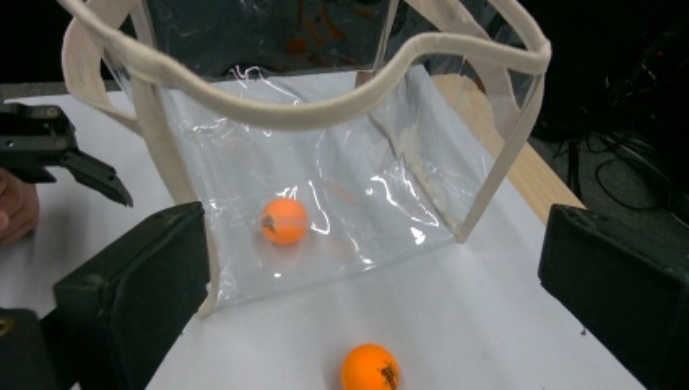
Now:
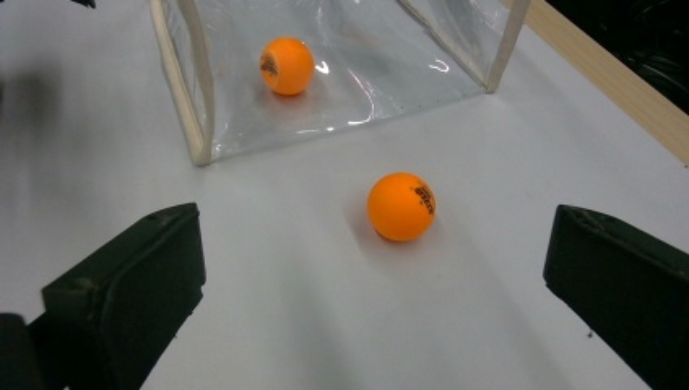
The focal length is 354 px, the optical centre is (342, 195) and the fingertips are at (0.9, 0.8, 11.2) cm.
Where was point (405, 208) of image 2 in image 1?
[373, 386]
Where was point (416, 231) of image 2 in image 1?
out of view
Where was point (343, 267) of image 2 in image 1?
out of view
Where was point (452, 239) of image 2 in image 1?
out of view
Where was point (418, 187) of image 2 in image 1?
[384, 368]
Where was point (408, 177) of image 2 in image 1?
[377, 352]
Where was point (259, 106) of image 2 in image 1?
[258, 259]
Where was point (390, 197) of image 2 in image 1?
[361, 373]
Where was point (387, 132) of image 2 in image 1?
[367, 282]
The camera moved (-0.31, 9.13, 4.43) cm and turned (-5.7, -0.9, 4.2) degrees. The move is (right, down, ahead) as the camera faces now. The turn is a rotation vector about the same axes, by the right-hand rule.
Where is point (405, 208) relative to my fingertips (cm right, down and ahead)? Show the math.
In image 1: (373, 386)
Lens distortion: small
With the camera's turn undone = (373, 386) rotated by (5.7, 0.9, -4.2) degrees = (389, 340)
Shift in y = 340 − 208 = 132 px
Pixels from centre = 340 − 195 = 145 px
Depth = (focal length × move down − pixels from centre × move ahead) / shift = (354 × 9.13 − 145 × 4.43) / 132 = (3232.02 − 642.35) / 132 = 2589.67 / 132 = 19.6 cm
Right of the camera = (x − centre x) × depth / focal length = (405 − 342) × 19.6 / 354 = 3.5 cm
Down from the camera = (y − centre y) × depth / focal length = (208 − 195) × 19.6 / 354 = 0.7 cm
From the fingertips = (right, down, depth) − fingertips = (3.5, 0.7, 19.6) − (0.9, 0.8, 11.2) = (2.6, -0.1, 8.4) cm
Between the fingers? no
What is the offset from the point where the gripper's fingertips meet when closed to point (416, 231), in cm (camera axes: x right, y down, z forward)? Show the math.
In image 1: out of view, so can't triangulate
Depth by eye ≈ 19.6 cm
Right of the camera = (x − centre x) × depth / focal length = (416 − 342) × 19.6 / 354 = 4.1 cm
Down from the camera = (y − centre y) × depth / focal length = (231 − 195) × 19.6 / 354 = 2.0 cm
From the fingertips = (right, down, depth) − fingertips = (4.1, 2.0, 19.6) − (0.9, 0.8, 11.2) = (3.2, 1.2, 8.4) cm
Between the fingers? no
